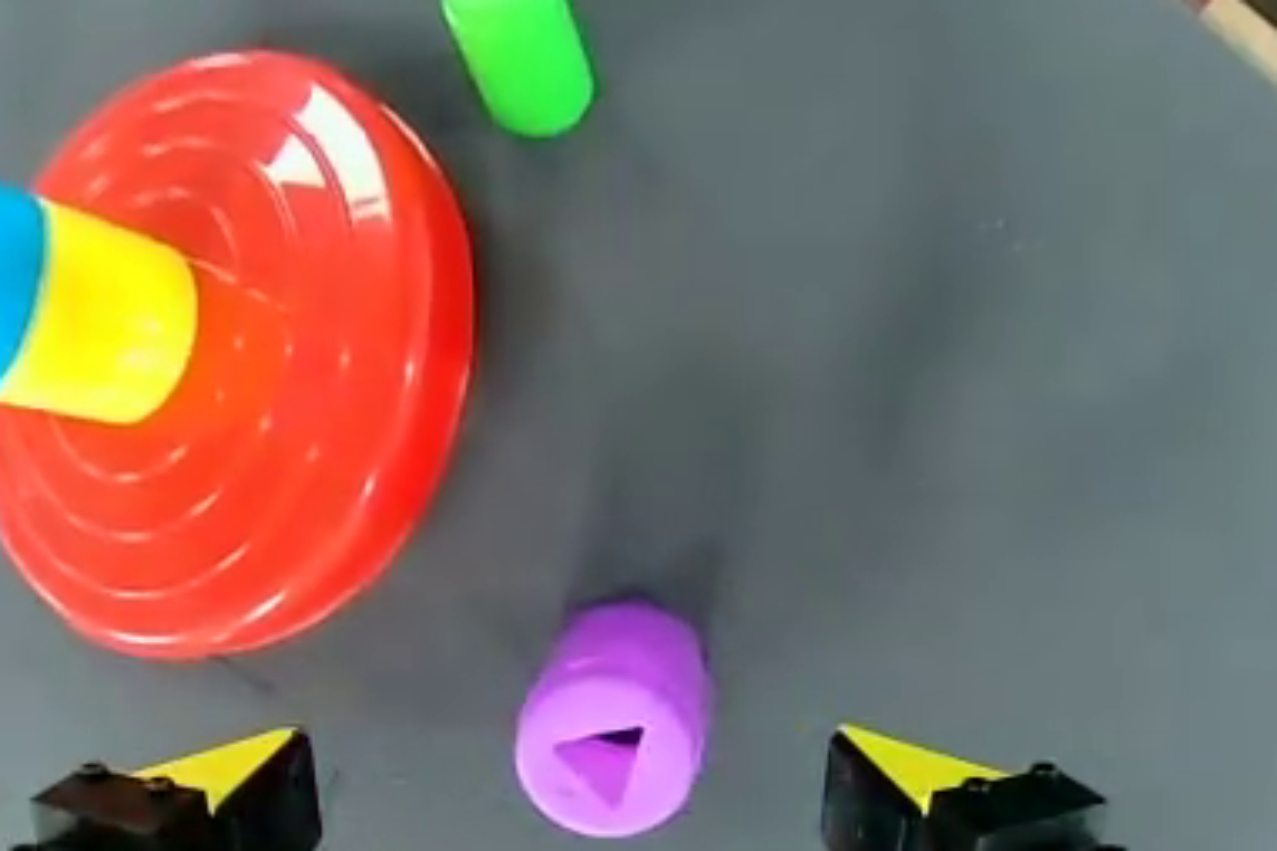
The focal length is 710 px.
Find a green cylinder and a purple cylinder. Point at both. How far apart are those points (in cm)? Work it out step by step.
Green cylinder: at (504, 5), depth ≈ 11.5 cm
Purple cylinder: at (615, 715), depth ≈ 10.7 cm
Gap in the image plane ≈ 13.3 cm
Depth gap = 11.5 - 10.7 = 0.8 cm
Distance = sqrt(gap in the image plane^2 + depth gap^2) = sqrt(13.3^2 + 0.8^2) = 13.3 cm
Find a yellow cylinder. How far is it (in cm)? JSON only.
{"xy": [108, 340], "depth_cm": 12.5}
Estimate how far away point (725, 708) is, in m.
0.159
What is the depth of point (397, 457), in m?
0.145
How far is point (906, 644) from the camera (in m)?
0.154
